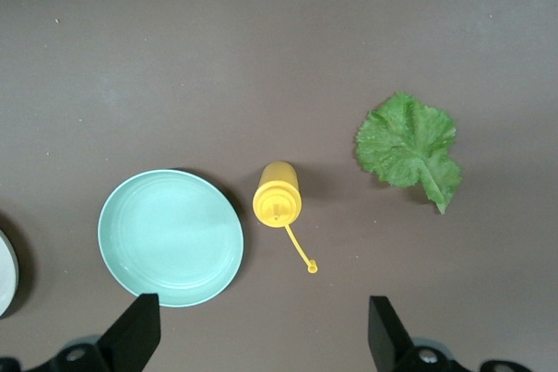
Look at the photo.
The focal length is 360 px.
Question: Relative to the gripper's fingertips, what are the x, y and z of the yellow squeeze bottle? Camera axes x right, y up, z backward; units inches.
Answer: (-0.1, 1.5, -6.8)

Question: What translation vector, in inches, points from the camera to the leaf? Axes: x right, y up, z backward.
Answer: (5.9, 1.9, -18.1)

